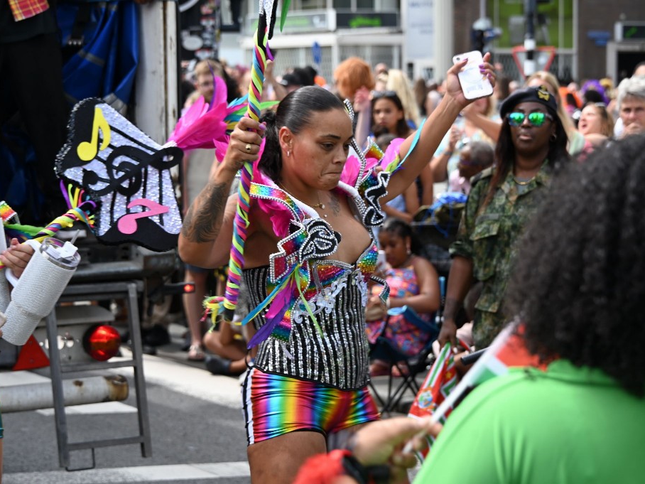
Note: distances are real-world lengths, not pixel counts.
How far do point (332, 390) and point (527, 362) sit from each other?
3042 mm

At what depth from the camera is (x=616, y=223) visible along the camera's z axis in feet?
8.93

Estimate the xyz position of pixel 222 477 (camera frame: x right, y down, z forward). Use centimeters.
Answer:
(-51, 121, 990)

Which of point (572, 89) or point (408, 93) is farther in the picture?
point (572, 89)

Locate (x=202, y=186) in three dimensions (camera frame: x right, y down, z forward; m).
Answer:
(-0.93, -0.43, 14.91)

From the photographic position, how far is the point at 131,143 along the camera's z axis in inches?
289

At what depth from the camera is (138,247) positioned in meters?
8.65

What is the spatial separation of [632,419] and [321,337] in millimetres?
3318

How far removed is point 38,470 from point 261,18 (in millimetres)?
5026

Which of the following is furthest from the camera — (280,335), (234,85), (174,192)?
(234,85)

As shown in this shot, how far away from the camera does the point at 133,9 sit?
8879mm

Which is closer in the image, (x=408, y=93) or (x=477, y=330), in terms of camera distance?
(x=477, y=330)

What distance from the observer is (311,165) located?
20.0 ft

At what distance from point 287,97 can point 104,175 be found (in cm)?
109

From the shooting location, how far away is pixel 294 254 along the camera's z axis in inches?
238

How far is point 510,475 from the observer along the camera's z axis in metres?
2.70

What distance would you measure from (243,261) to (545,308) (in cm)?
326

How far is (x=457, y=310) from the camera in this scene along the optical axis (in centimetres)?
914

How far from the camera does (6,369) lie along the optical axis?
797 centimetres

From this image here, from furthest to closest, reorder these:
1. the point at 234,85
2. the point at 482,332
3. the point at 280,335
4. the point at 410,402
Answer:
the point at 234,85
the point at 410,402
the point at 482,332
the point at 280,335

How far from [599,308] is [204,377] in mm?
11864

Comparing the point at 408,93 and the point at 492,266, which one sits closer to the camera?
the point at 492,266

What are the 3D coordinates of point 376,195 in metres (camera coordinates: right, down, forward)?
(0.19, -0.16, 6.57)
